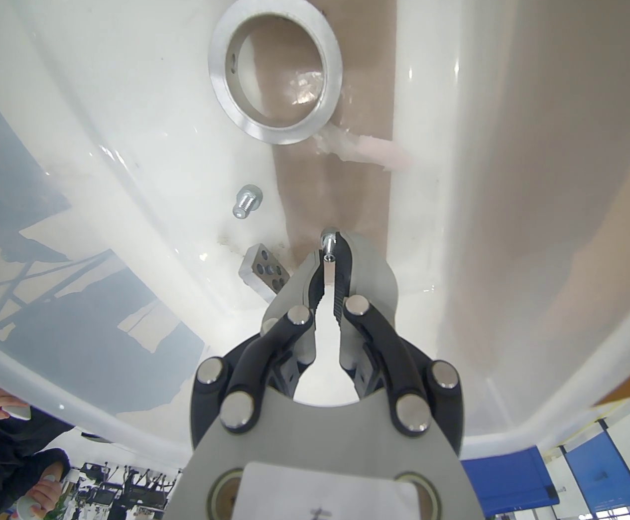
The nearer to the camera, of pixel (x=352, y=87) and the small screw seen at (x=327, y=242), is pixel (x=352, y=87).
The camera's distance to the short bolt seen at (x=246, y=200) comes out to 5.0 inches.
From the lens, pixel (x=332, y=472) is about 2.0 inches away.
